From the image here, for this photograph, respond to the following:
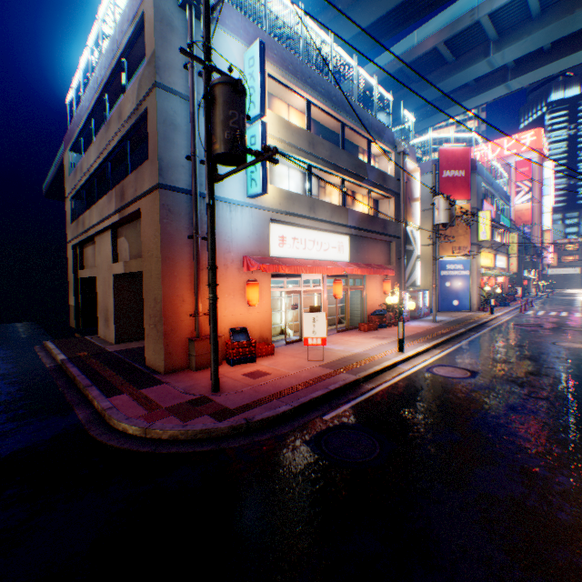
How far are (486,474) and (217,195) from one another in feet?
33.1

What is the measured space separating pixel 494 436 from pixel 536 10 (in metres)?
35.0

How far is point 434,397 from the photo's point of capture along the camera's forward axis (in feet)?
24.1

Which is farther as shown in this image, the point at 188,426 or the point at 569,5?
the point at 569,5

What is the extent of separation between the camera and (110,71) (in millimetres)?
11898

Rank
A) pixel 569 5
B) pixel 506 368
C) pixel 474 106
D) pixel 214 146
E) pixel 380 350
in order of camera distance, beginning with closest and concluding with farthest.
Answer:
pixel 214 146
pixel 506 368
pixel 380 350
pixel 569 5
pixel 474 106

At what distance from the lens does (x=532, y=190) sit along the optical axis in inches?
2340

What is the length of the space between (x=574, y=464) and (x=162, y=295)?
9814 mm

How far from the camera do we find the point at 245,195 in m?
11.0

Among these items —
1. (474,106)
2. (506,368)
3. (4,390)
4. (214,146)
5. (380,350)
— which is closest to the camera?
(214,146)

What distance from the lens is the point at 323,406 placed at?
22.7 feet

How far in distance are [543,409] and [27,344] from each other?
21.1 m

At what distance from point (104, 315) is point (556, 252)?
100 meters

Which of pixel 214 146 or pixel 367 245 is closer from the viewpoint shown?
pixel 214 146

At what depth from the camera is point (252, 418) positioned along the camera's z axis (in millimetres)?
5910

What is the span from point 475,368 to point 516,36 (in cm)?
3207

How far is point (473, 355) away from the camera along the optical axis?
1141 cm

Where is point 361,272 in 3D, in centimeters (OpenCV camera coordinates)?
(365, -97, 1508)

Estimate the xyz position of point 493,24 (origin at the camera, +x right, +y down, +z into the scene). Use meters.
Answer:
(17.51, -23.10, 25.19)

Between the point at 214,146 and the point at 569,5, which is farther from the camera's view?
the point at 569,5

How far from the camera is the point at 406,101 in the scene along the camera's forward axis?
33.0 m

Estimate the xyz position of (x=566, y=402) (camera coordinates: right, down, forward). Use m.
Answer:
(6.58, 2.66, 6.94)

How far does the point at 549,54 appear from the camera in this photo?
27641 mm
